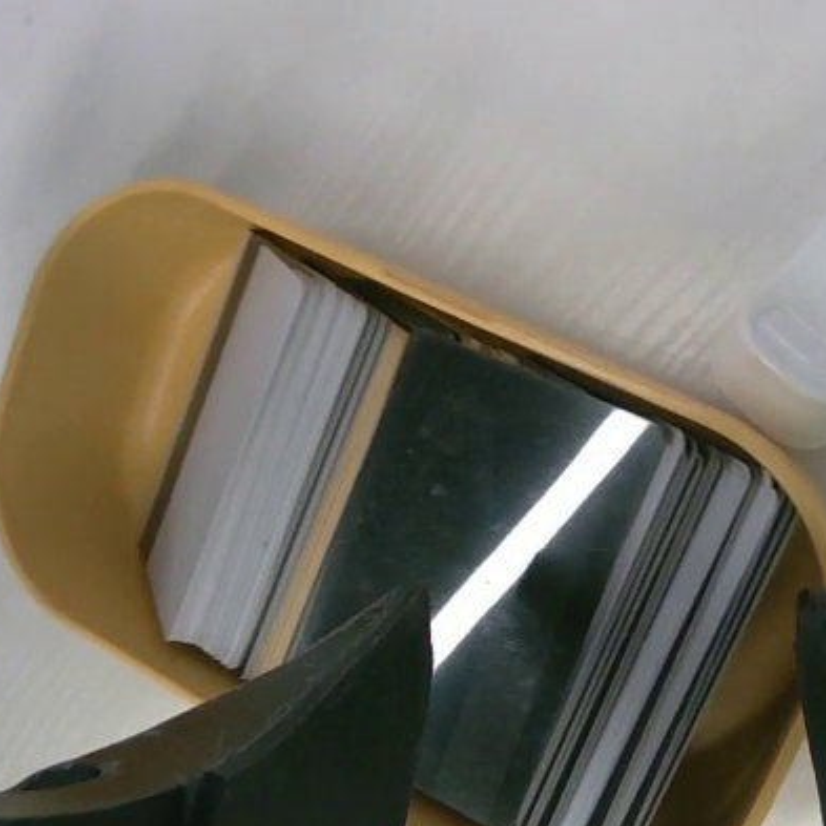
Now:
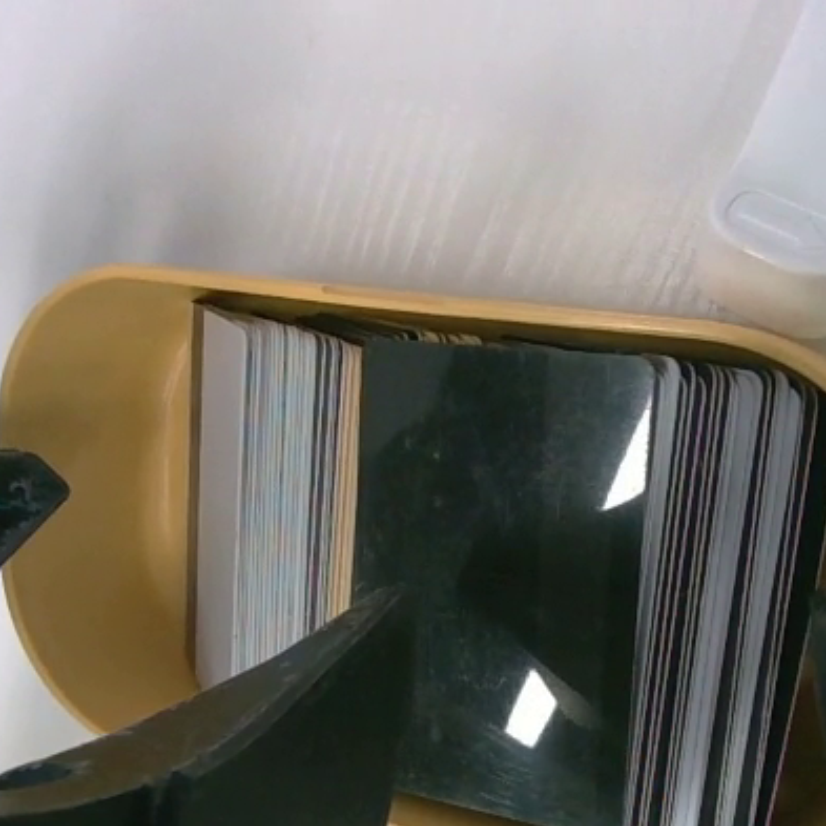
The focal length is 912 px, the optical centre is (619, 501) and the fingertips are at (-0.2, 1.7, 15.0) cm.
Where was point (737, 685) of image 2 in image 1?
[652, 724]
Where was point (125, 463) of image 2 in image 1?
[133, 354]
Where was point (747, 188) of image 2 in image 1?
[777, 303]
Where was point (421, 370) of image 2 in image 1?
[457, 372]
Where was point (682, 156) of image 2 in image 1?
[727, 250]
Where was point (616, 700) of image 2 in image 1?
[544, 710]
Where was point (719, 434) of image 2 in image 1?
[702, 507]
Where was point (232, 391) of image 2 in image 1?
[271, 330]
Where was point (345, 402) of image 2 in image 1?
[378, 375]
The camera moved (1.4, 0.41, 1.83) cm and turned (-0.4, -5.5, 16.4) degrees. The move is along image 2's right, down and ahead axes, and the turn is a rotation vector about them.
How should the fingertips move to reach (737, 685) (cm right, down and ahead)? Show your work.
Same point in image 1: (652, 724)
Lens distortion: small
Corrected for the turn = (652, 724) rotated by (0.4, 5.5, -16.4) degrees = (801, 689)
Parallax in x = 801 - 737 = 64 px
Pixels from centre = 801 - 619 = 182 px
Depth = (focal length * move right - pixels from centre * move ahead) / parallax = (912 * 1.4 - 182 * 1.83) / 64 = (1276.8 - 333.06) / 64 = 943.74 / 64 = 14.7 cm
Right of the camera = (x - centre x) * depth / focal length = (737 - 619) * 14.7 / 912 = 1.9 cm
Down from the camera = (y - centre y) * depth / focal length = (685 - 501) * 14.7 / 912 = 3.0 cm
From the fingertips = (right, down, depth) - fingertips = (1.9, 3.0, 14.7) - (-0.2, 1.7, 15.0) = (2.1, 1.3, -0.3) cm
Would the fingertips close on that exact spot? maybe
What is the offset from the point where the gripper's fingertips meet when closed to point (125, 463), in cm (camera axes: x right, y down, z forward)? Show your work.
Same point in image 1: (133, 354)
Lens distortion: small
Corrected for the turn = (133, 354) rotated by (0.4, 5.5, -16.4) degrees = (218, 479)
Parallax in x = 218 - 125 = 93 px
Pixels from centre = 218 - 619 = -401 px
Depth = (focal length * move right - pixels from centre * move ahead) / parallax = (912 * 1.4 - (-401) * 1.83) / 93 = (1276.8 - (-733.83)) / 93 = 2010.63 / 93 = 21.6 cm
Right of the camera = (x - centre x) * depth / focal length = (125 - 619) * 21.6 / 912 = -11.7 cm
Down from the camera = (y - centre y) * depth / focal length = (463 - 501) * 21.6 / 912 = -0.9 cm
From the fingertips = (right, down, depth) - fingertips = (-11.7, -0.9, 21.6) - (-0.2, 1.7, 15.0) = (-11.5, -2.6, 6.6) cm
Would the fingertips close on that exact spot? no
